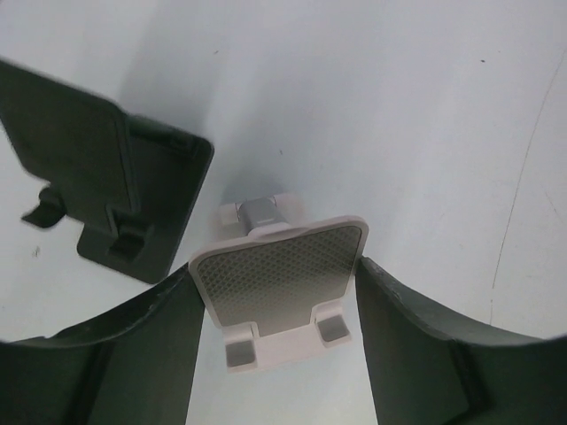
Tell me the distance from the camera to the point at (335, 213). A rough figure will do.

254 mm

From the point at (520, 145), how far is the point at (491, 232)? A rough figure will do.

67 mm

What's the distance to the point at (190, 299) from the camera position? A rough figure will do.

117 mm

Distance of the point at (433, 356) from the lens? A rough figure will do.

69 mm

